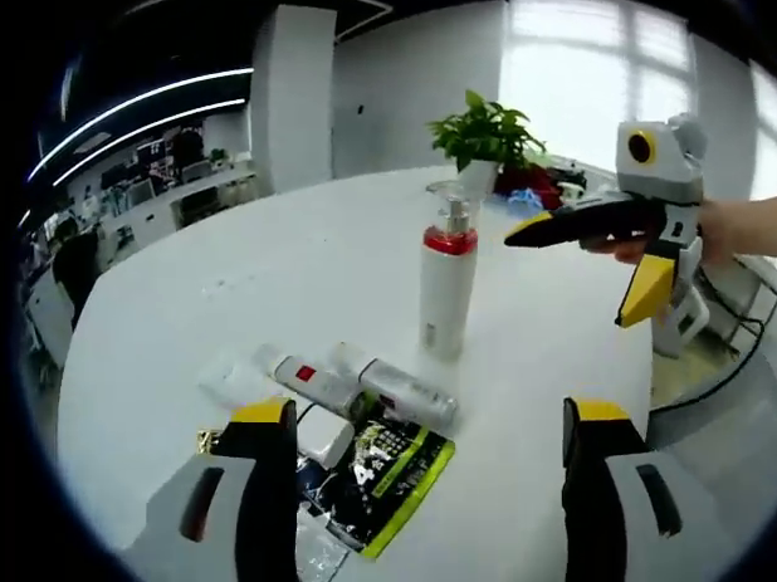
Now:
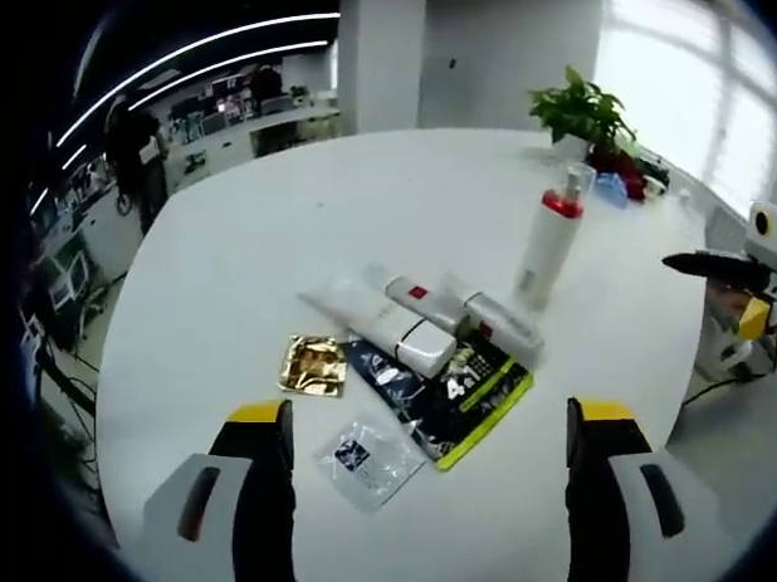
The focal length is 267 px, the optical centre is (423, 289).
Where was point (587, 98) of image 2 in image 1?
[490, 118]
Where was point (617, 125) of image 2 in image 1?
[524, 138]
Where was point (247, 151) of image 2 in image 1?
[168, 223]
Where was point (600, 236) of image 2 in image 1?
[517, 258]
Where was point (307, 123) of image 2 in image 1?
[226, 188]
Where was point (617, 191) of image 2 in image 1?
[532, 206]
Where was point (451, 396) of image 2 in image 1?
[361, 482]
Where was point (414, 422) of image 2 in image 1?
[328, 514]
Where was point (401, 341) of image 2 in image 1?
hidden
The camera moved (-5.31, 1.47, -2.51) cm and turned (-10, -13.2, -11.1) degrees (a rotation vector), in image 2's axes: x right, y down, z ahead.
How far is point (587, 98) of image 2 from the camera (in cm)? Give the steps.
In image 1: (490, 118)
Lens distortion: too large to triangulate
Depth by eye ≈ 60.3 cm
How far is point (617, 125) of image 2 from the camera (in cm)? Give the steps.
In image 1: (524, 138)
Lens distortion: too large to triangulate
Depth by eye ≈ 60.1 cm
